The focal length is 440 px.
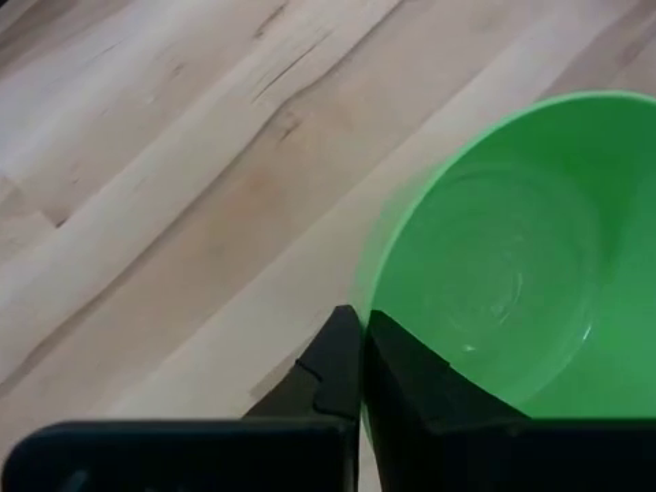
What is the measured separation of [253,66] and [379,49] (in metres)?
0.067

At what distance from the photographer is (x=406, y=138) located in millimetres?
240

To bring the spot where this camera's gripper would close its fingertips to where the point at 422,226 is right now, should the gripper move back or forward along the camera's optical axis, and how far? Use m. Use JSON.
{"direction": "forward", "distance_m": 0.030}

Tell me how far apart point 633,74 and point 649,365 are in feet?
0.613

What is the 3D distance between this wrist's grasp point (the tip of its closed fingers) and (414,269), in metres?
0.040

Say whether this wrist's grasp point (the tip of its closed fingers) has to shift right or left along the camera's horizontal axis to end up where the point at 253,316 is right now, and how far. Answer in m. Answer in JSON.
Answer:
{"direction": "left", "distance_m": 0.048}

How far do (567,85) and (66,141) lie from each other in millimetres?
271

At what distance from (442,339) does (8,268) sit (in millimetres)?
218

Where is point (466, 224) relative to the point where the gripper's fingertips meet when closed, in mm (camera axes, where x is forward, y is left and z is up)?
(35, -37, 27)

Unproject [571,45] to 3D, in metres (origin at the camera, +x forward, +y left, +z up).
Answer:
(0.246, -0.135, 0.110)

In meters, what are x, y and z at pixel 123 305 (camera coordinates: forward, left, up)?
(0.231, 0.108, -0.032)

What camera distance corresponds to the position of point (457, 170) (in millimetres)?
137

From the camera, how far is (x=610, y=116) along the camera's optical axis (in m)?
0.121

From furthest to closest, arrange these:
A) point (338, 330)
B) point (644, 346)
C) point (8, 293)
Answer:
point (8, 293) → point (644, 346) → point (338, 330)

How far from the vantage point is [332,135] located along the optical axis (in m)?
0.236

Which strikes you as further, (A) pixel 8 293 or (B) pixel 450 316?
(A) pixel 8 293

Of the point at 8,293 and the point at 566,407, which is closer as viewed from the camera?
the point at 566,407

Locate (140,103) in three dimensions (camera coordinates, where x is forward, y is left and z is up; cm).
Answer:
(22.5, 9.7, 7.3)

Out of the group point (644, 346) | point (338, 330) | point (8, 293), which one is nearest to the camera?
point (338, 330)

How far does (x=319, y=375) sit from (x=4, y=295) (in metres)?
0.227

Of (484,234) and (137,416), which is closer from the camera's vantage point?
(484,234)

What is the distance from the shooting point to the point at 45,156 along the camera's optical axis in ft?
0.729

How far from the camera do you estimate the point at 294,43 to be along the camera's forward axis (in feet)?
0.759

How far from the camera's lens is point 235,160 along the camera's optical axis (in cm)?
23.2

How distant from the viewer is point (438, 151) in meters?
0.243

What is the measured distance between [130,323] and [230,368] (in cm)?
5.8

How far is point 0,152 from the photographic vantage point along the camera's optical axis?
0.721ft
